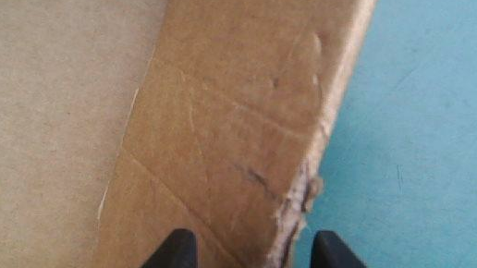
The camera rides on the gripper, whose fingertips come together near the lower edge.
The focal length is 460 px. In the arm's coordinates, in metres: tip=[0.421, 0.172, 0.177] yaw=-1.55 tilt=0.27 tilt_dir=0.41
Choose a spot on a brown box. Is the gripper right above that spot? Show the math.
Brown box: pixel (231, 114)
Spot straight below the gripper: (252, 263)
Offset right in the image ≈ -0.008 m
Offset up in the image ≈ 0.039 m
Image right, in the arm's axes = (cos(yaw), sin(yaw)) = (cos(-1.55), sin(-1.55)) = (0.021, -1.000)
Image up, in the arm's axes = (-sin(yaw), cos(yaw)) = (1.000, 0.021)
Move = offset right × image right + offset up × image up = -0.008 × (0.021, -1.000) + 0.039 × (1.000, 0.021) = (0.039, 0.009) m
Target = tip + move = (0.421, 0.172) + (0.039, 0.009) = (0.460, 0.181) m
Distance to move = √(0.039² + 0.009²) = 0.040 m
Lined up (within 0.02 m)? 0.040 ≥ 0.02, so no
